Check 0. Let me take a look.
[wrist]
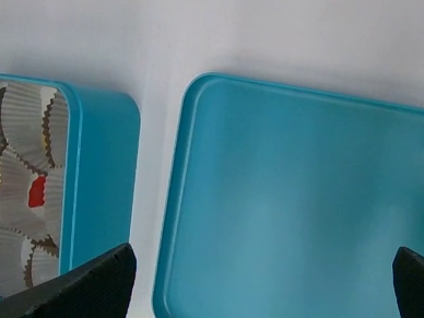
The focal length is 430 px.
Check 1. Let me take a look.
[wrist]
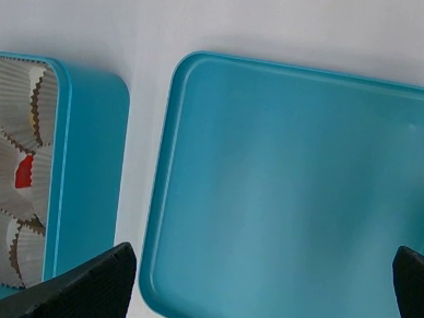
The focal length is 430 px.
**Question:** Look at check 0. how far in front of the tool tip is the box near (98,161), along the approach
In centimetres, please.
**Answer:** 12.4 centimeters

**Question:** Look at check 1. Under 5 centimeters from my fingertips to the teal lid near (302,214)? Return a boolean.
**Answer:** false

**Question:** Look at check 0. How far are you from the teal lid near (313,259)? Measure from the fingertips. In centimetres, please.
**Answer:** 11.6 centimeters

